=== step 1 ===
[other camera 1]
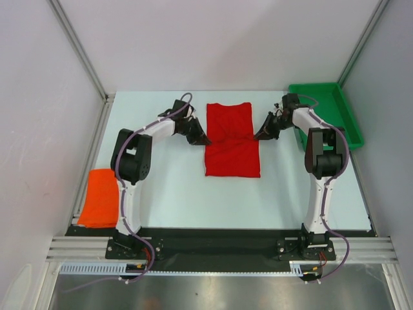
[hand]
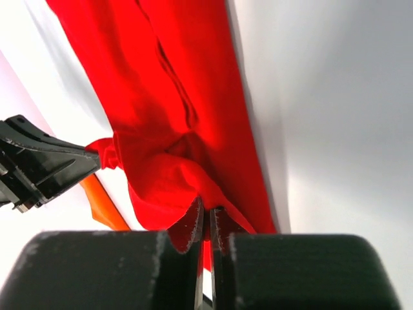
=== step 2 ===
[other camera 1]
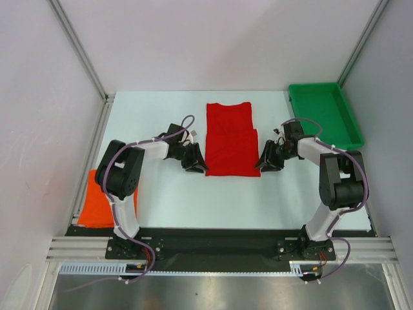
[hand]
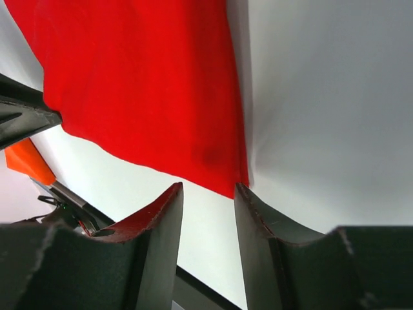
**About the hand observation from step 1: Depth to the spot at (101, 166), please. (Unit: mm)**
289 millimetres

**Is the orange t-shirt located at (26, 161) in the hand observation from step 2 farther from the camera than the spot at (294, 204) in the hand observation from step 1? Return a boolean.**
true

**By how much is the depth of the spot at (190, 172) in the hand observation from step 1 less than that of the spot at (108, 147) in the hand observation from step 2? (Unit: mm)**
76 millimetres

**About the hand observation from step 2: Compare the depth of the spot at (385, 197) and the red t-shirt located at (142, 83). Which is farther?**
the red t-shirt located at (142, 83)

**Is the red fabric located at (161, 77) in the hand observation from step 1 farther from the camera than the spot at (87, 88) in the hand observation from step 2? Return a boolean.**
false

